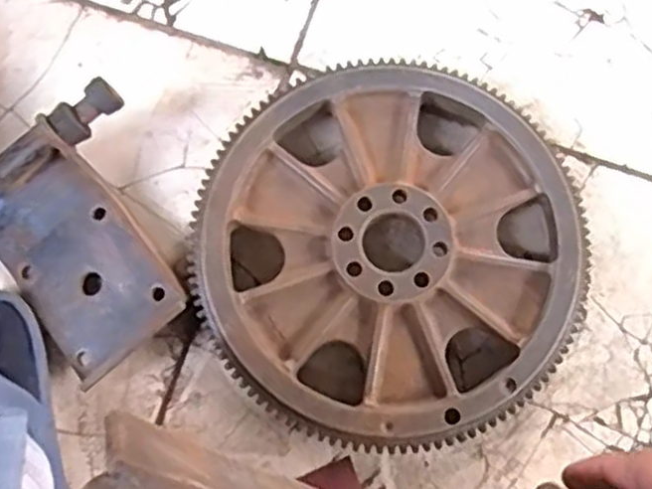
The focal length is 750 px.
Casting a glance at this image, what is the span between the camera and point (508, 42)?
2.259ft

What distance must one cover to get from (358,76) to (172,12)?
0.661 feet

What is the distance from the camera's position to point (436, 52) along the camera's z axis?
68.8 centimetres

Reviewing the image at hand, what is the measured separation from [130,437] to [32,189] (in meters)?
0.492

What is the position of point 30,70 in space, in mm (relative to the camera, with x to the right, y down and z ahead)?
(-268, -158, 697)

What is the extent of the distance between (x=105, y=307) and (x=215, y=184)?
0.136 meters

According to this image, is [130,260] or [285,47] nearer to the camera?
[130,260]

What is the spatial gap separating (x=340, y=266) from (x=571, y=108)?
0.266m

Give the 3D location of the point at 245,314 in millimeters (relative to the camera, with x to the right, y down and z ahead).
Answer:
(-63, 55, 596)

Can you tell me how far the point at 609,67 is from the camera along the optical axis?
682 mm

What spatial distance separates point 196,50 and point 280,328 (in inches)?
11.01

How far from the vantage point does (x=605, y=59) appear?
0.684 meters

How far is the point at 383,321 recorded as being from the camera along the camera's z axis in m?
0.598

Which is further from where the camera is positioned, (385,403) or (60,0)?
(60,0)

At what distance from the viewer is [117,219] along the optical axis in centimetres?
64.2

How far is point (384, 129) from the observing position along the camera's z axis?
0.647m

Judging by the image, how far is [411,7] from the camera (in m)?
0.699

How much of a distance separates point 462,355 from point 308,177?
19.9cm

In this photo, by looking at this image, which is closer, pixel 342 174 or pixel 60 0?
pixel 342 174

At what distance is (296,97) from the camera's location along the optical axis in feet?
2.076

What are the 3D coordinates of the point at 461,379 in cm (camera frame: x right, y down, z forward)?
(11.5, 11.4, 63.0)
